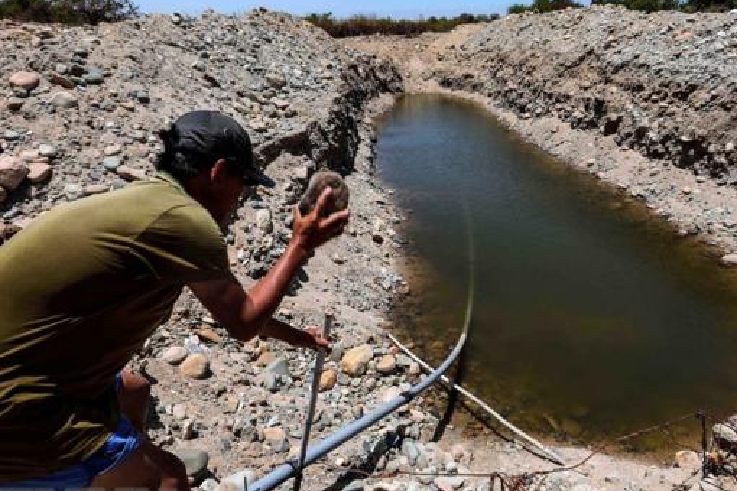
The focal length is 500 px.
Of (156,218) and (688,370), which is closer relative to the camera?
(156,218)

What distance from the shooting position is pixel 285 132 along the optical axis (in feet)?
31.9

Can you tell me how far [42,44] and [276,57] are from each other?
20.6ft

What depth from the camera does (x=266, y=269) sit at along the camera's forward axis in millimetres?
6920

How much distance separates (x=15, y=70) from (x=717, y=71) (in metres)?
14.2

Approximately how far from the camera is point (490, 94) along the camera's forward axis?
23.4 meters

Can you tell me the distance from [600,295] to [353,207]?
5.04 meters

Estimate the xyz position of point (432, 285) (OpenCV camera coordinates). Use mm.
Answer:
(1107, 675, 8506)

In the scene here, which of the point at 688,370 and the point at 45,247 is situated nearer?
the point at 45,247

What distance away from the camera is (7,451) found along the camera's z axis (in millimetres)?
2099

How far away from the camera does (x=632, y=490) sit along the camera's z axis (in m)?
4.26

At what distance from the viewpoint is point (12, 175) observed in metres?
6.25

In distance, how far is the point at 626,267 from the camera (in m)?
8.86

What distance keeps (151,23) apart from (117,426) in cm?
1233

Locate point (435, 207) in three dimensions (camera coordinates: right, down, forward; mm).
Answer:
(1629, -920, 11984)

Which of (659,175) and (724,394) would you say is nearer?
(724,394)

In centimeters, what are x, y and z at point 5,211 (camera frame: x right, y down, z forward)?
(-427, -40, 621)

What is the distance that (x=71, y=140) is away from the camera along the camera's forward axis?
7113 mm

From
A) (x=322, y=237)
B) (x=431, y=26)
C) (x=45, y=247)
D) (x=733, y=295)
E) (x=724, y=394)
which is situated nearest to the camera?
(x=45, y=247)

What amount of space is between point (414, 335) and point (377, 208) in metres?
4.57

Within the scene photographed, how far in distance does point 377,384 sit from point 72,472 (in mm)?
3877

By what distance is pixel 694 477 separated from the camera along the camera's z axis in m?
4.43

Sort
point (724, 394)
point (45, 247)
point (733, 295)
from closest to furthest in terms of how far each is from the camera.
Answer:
point (45, 247) < point (724, 394) < point (733, 295)
